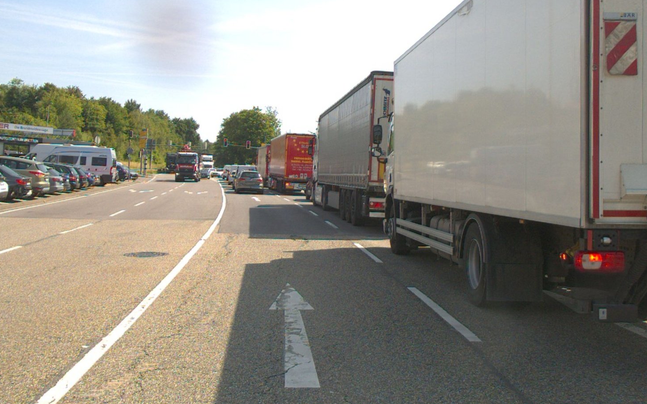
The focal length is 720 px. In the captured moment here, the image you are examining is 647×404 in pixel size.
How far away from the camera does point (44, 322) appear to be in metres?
7.21

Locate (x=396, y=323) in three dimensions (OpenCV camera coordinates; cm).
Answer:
(76, 121, 757)

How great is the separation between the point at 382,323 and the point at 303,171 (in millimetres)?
40701

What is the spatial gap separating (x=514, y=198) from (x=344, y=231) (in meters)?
11.8

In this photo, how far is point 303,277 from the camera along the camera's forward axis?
35.1 ft

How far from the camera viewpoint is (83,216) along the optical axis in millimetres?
23047

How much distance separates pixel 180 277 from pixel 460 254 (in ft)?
13.1

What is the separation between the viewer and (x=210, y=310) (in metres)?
7.90

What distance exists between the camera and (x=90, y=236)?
16.3m

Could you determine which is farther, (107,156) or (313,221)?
(107,156)

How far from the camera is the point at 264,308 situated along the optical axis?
8.23 m

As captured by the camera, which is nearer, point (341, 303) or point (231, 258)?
point (341, 303)

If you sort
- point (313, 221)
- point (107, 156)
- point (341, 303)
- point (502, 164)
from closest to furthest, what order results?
1. point (502, 164)
2. point (341, 303)
3. point (313, 221)
4. point (107, 156)

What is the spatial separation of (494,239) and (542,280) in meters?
0.70

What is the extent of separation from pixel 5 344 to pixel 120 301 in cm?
222

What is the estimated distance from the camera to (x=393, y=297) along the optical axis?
911cm

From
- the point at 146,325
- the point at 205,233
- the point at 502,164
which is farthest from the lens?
the point at 205,233

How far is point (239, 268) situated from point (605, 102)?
23.2ft

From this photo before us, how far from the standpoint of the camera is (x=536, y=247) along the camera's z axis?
27.4 feet

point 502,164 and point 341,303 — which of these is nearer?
point 502,164

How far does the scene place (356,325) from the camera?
7.40 meters

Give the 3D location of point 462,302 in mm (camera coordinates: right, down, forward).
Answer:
(1697, 1170, 8880)

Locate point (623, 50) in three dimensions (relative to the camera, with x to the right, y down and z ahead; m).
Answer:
(2.33, -1.13, 5.62)
